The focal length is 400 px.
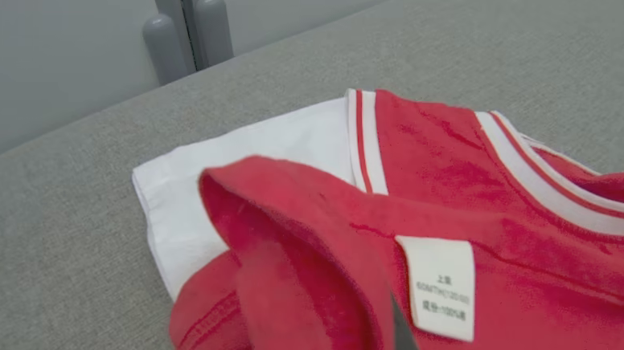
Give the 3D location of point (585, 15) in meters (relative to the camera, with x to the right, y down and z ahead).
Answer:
(0.256, -0.151, 0.356)

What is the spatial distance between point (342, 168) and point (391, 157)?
0.028 m

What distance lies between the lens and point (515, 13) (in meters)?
0.345

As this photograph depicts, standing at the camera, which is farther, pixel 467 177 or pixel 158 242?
pixel 467 177

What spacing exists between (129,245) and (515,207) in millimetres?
190

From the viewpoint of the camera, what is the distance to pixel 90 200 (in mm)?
208

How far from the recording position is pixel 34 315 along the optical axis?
6.72 inches

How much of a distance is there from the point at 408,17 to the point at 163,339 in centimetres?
29.3

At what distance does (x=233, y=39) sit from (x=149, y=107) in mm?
359

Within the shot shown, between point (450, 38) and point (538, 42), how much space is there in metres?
0.077

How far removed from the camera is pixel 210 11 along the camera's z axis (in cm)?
51.7

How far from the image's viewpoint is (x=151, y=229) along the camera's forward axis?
6.90 inches

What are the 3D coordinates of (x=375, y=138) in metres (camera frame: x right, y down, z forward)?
(0.035, -0.020, 0.219)

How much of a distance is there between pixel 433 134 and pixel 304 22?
18.54 inches

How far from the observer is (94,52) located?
46.1cm

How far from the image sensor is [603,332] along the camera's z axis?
6.01 inches

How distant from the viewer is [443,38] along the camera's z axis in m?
0.309

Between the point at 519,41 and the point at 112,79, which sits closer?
the point at 519,41

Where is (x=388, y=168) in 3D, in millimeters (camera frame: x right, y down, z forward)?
(41, -3, 210)

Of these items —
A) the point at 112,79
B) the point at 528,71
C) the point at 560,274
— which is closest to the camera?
the point at 560,274

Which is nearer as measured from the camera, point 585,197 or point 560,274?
point 560,274

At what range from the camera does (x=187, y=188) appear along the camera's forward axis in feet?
0.636

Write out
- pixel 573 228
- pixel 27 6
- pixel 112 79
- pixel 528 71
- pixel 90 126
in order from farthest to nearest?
pixel 112 79, pixel 27 6, pixel 528 71, pixel 90 126, pixel 573 228
